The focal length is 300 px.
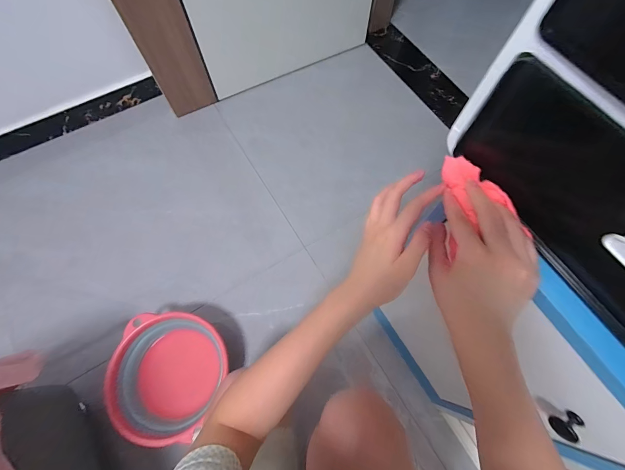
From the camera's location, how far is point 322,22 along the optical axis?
41.38 inches

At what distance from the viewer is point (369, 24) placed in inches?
45.71

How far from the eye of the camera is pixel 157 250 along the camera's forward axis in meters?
1.002

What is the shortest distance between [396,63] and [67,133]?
4.036ft

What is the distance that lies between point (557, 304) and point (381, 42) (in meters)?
1.302

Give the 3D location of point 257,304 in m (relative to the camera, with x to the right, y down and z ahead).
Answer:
(-0.164, 0.203, 0.873)

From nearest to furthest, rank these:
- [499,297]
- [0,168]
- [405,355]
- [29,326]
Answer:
1. [499,297]
2. [405,355]
3. [29,326]
4. [0,168]

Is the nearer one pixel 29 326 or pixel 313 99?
pixel 29 326

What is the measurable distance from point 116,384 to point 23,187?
80.6 centimetres

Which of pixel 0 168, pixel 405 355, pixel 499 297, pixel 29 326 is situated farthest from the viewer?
pixel 0 168

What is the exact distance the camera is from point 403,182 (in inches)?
12.31

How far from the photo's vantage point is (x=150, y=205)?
1047 mm

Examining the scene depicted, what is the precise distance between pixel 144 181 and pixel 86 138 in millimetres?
257

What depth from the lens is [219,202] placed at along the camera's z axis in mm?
1020

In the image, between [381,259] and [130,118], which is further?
[130,118]

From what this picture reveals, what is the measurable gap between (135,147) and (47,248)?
44.2 cm

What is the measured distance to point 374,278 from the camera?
288 mm

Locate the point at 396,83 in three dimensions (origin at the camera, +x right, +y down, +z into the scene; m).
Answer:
(0.322, -0.577, 1.127)

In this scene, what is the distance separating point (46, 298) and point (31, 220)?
0.980 ft

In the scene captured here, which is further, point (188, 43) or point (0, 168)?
point (0, 168)

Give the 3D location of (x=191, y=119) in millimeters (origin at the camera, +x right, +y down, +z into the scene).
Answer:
(-435, -414, 1065)

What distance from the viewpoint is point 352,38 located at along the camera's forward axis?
1.130 m

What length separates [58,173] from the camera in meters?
1.027
